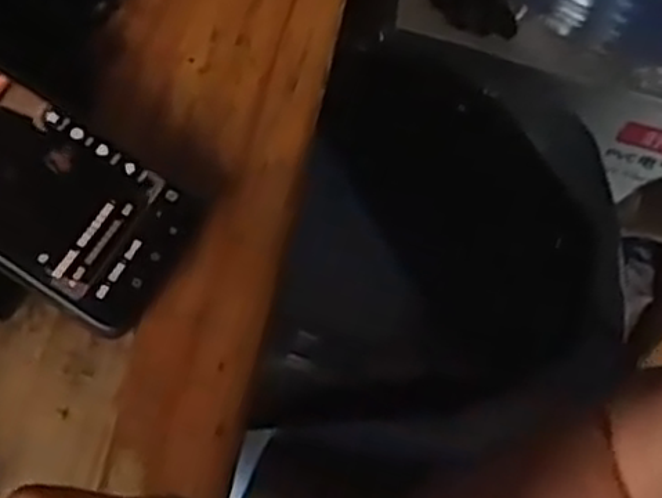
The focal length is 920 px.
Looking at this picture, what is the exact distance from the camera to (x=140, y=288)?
14.44 inches

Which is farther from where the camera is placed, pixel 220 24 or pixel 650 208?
pixel 650 208

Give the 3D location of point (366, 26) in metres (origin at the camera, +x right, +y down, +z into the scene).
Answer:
(0.033, -0.213, 0.879)

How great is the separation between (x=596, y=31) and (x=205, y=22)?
21.43 inches

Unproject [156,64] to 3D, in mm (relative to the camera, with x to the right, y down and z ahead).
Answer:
(-89, -94, 456)

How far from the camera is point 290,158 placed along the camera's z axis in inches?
17.42

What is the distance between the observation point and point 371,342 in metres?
0.660

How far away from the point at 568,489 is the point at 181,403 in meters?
0.157

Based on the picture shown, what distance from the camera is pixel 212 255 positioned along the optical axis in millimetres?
398

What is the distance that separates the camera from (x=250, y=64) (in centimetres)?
47.6

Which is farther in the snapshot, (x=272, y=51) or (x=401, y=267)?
(x=401, y=267)

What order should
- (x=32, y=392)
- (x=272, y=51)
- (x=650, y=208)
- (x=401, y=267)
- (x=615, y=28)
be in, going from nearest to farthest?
(x=32, y=392) < (x=272, y=51) < (x=401, y=267) < (x=615, y=28) < (x=650, y=208)

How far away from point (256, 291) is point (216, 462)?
0.251ft

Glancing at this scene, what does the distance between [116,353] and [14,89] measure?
0.411 feet

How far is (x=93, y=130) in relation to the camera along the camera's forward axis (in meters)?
0.396

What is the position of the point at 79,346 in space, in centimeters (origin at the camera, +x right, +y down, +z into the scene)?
(-10.0, 3.9, 35.9)

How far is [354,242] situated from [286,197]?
21.3 cm

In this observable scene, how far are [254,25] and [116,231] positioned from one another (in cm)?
16.9

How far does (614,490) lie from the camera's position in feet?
1.309

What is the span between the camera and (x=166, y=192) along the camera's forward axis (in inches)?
15.54

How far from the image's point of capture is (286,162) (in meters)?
0.440

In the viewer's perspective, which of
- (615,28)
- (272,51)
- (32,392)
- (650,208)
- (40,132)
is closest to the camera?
(32,392)

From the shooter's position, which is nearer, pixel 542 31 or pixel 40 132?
pixel 40 132
